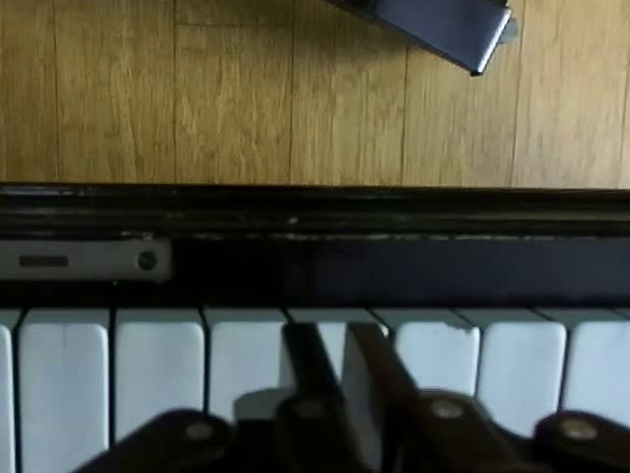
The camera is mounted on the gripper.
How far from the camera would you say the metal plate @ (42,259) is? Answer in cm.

I'd estimate 20.1 centimetres.

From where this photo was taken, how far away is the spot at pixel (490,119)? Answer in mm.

It's roughly 995 millimetres from the lens.

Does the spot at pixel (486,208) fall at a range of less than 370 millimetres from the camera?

yes

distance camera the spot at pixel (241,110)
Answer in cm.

The spot at pixel (241,110) sits about 92.1 centimetres away.

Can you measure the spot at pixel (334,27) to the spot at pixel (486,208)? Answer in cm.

~72.4 centimetres

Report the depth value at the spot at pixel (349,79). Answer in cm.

It's about 94.7 centimetres away.

